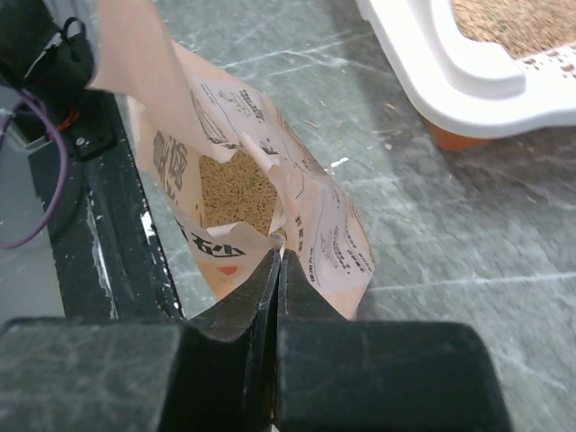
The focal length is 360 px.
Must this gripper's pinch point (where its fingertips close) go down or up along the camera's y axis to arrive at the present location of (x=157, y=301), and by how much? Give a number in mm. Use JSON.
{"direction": "down", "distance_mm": 69}

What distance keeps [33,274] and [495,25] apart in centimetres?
54.7

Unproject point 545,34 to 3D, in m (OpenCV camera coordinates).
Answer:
(0.249, -0.178, 0.346)

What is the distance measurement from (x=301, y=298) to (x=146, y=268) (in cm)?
31.5

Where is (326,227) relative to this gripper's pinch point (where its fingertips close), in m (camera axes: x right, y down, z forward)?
(0.022, -0.012, 0.034)

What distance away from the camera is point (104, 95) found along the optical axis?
0.442 meters

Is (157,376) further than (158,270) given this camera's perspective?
No

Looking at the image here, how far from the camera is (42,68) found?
1.255 feet

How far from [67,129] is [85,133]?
0.031m

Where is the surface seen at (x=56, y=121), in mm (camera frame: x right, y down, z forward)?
(-298, -116, 437)

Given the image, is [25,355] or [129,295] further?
[129,295]

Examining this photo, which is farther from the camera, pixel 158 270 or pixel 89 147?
pixel 89 147

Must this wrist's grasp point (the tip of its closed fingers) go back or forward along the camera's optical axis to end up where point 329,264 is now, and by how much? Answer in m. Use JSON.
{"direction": "forward", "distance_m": 0.037}

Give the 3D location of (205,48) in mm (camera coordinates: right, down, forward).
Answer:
(-113, -210, 445)

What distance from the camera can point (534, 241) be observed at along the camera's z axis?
303 millimetres

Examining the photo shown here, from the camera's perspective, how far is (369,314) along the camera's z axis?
0.310 m

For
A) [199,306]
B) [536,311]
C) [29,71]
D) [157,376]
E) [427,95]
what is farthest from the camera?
[29,71]

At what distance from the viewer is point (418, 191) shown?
33.7 cm

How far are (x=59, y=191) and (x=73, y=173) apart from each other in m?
0.030

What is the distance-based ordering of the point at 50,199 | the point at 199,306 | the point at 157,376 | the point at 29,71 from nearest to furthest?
the point at 157,376 → the point at 199,306 → the point at 29,71 → the point at 50,199

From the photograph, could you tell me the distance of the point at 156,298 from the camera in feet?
1.153

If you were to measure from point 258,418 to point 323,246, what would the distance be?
111 mm

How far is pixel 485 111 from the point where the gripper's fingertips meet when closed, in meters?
0.176

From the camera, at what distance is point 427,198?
333mm

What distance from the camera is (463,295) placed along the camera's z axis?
30.0 cm

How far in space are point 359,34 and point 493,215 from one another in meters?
0.251

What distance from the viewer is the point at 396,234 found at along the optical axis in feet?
1.075
